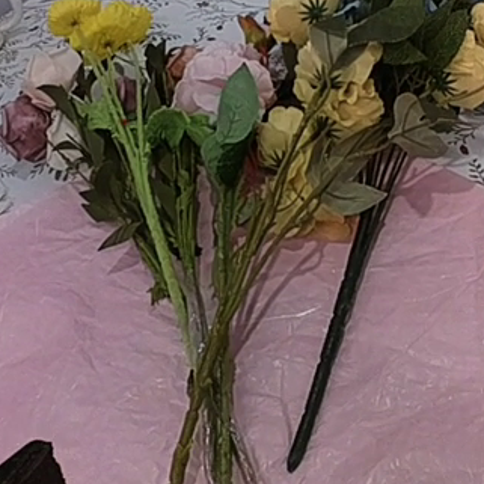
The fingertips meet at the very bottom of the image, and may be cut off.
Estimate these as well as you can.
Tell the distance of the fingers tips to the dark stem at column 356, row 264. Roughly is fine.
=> 20 centimetres
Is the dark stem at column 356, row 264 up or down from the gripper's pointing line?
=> down
